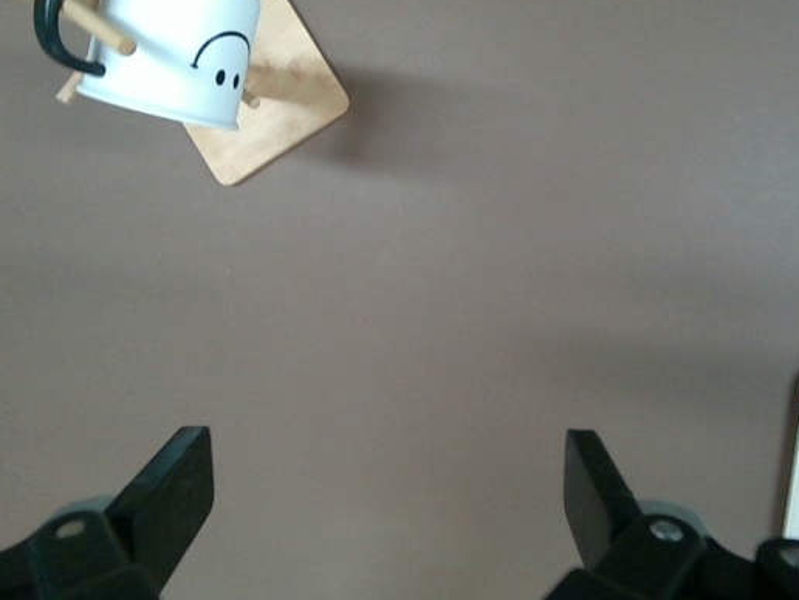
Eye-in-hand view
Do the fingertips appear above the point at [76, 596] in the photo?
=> Yes.
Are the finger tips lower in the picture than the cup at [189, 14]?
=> Yes.
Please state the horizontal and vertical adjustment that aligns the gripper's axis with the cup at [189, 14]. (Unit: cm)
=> Move 12.1 cm to the left and 16.9 cm up.
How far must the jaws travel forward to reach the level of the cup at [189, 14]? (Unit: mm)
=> Roughly 183 mm ahead of the tips.
